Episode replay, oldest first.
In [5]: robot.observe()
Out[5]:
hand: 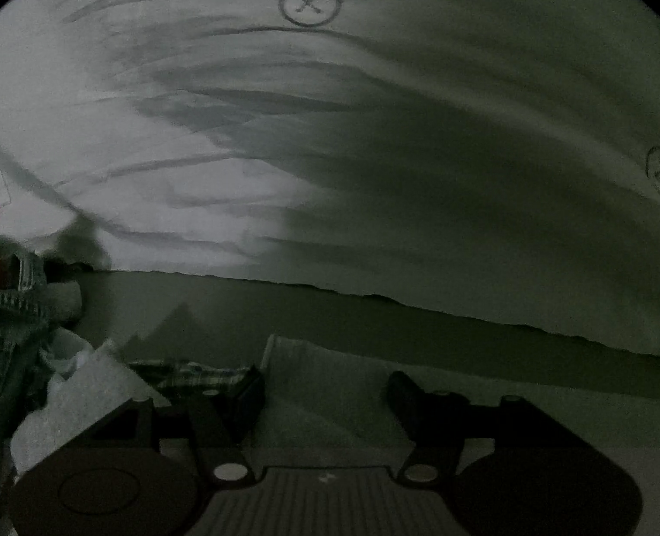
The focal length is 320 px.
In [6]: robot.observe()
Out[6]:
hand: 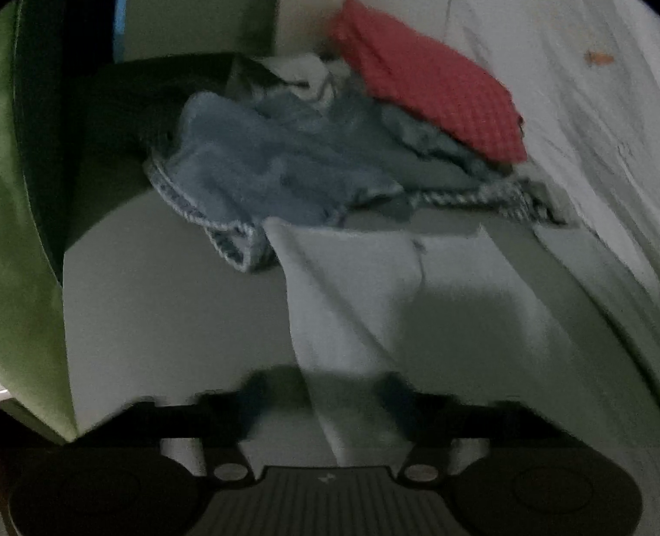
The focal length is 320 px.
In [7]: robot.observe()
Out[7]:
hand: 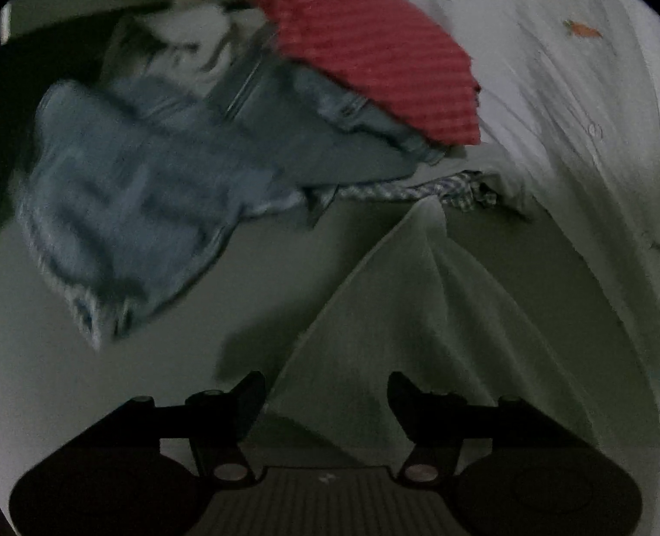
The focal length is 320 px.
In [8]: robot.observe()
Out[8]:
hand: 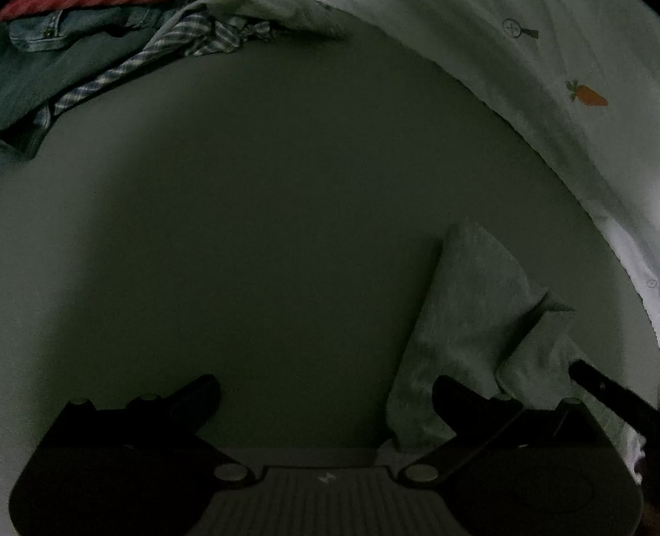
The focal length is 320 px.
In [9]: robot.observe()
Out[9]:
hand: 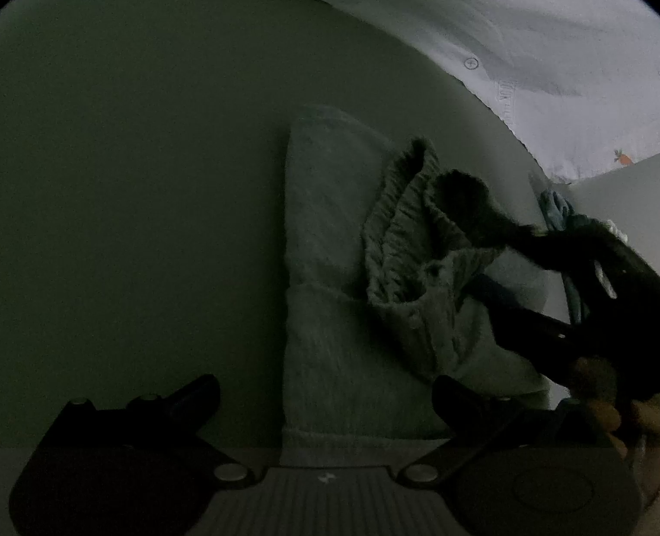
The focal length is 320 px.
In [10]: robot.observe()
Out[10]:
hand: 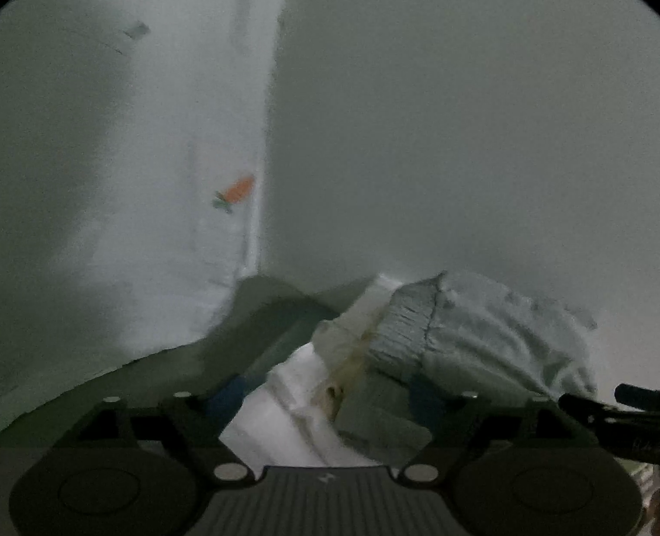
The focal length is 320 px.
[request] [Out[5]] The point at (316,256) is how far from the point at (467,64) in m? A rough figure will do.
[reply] 0.15m
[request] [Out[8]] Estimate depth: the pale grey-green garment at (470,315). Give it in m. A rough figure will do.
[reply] 0.19m
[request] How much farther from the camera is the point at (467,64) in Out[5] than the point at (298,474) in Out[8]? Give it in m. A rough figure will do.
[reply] 0.07m
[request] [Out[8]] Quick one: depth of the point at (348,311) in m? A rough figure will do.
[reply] 0.19m
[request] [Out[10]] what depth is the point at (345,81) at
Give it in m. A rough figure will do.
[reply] 0.35m
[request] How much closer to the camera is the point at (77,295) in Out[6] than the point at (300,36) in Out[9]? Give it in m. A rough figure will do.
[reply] 0.09m
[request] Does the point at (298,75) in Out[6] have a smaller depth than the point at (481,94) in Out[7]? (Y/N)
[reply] Y
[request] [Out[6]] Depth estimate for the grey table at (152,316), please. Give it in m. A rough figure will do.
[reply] 0.19m
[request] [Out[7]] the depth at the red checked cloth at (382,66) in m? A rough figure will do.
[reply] 0.25m
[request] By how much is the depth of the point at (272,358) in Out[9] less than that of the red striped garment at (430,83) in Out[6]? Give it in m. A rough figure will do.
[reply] 0.17m
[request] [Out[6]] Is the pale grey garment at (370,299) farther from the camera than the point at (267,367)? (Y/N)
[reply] Y
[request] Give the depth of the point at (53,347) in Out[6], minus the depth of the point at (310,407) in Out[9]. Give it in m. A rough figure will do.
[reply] 0.10m
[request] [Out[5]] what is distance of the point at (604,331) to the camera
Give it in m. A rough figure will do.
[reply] 0.16m
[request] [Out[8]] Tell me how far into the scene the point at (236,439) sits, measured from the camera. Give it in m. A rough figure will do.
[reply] 0.14m
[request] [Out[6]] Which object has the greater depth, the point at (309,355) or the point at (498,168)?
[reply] the point at (498,168)
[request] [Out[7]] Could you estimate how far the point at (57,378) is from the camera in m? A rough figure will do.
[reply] 0.12m
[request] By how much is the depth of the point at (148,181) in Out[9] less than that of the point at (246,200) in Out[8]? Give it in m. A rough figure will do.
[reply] 0.04m
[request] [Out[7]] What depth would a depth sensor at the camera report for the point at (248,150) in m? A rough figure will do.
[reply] 0.19m
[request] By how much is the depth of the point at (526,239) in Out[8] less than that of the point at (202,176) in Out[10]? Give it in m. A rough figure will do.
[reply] 0.14m
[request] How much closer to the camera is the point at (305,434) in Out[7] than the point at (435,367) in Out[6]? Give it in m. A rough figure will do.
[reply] 0.05m
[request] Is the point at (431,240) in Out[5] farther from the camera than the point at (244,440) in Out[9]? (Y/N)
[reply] Y
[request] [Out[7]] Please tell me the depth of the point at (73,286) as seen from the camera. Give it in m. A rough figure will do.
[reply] 0.14m
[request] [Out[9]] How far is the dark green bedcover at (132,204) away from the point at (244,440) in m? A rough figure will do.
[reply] 0.14m
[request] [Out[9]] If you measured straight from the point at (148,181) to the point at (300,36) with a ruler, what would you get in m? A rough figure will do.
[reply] 0.25m
